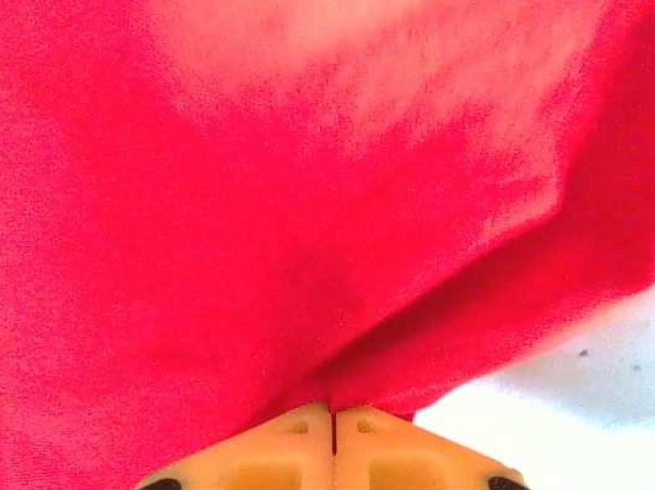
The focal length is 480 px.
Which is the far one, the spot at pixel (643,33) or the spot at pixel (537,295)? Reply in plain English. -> The spot at pixel (537,295) is the more distant one.
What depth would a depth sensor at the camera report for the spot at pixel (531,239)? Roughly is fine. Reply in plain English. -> That's 3 inches.
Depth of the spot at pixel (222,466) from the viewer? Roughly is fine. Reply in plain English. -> Maybe 3 inches.
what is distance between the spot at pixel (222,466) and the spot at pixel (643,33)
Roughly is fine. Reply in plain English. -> 3 inches or so.
